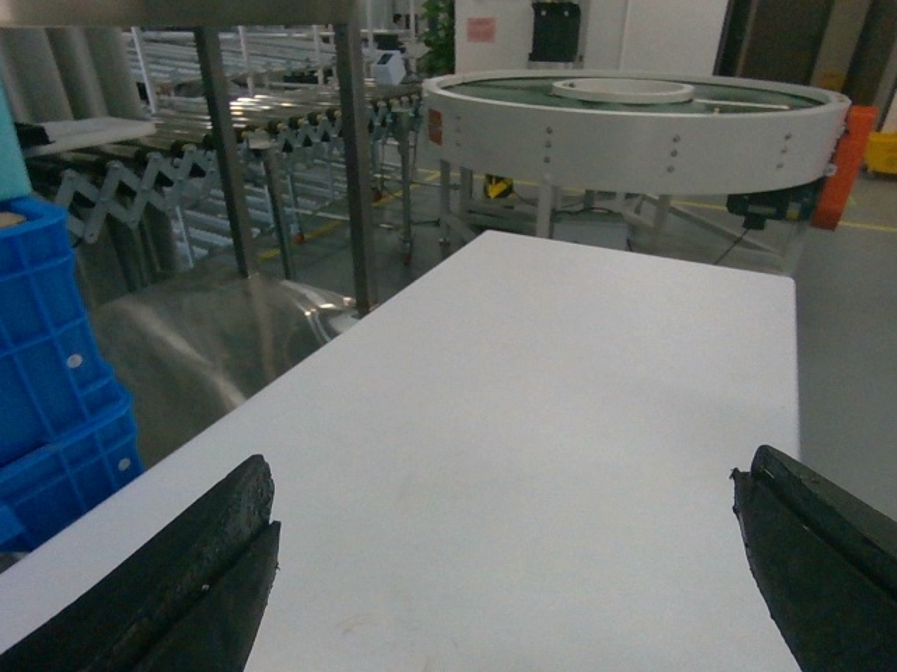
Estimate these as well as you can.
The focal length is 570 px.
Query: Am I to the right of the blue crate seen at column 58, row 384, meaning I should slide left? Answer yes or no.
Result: yes
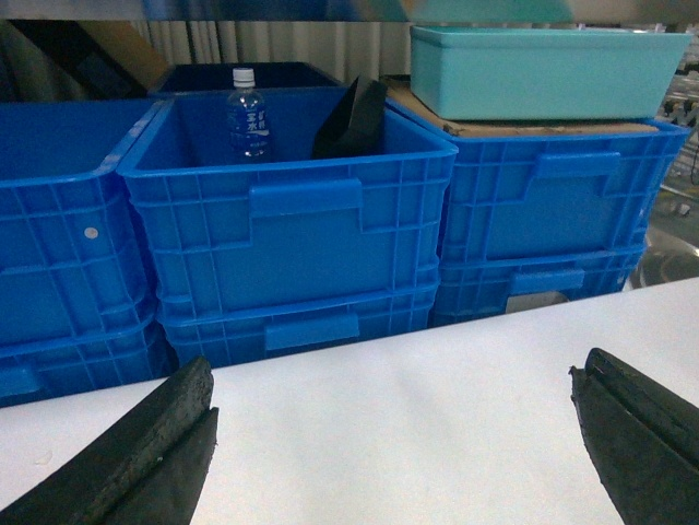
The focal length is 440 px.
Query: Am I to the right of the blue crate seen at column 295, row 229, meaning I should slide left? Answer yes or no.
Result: yes
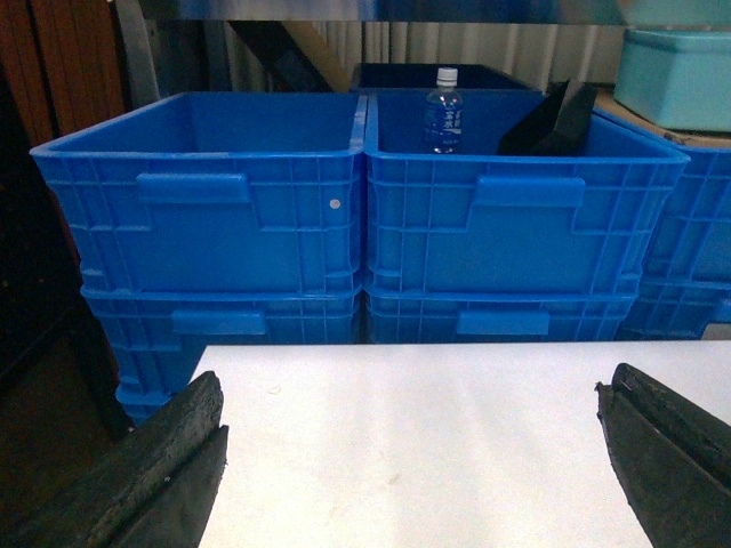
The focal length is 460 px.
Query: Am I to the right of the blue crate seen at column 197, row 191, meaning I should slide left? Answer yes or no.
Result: yes
